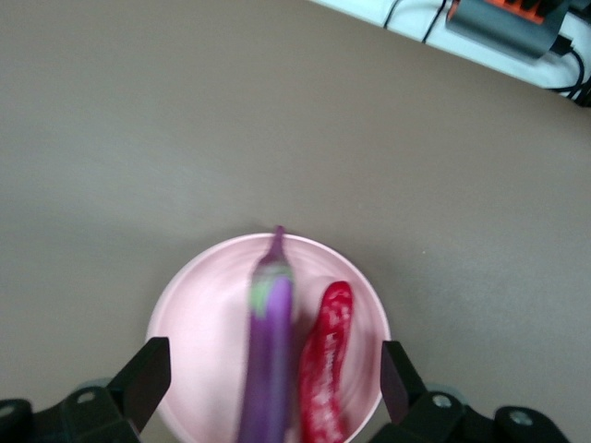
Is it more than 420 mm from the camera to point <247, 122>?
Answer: No.
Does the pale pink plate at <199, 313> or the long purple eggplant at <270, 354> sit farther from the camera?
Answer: The pale pink plate is further.
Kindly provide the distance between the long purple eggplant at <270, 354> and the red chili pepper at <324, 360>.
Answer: The distance is about 44 mm.
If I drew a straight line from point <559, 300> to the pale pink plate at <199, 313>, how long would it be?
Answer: Estimated: 334 mm.
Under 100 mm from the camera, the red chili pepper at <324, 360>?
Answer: No.
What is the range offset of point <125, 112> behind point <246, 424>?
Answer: Looks like 50 mm.
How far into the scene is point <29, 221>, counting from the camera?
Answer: Around 311 mm.
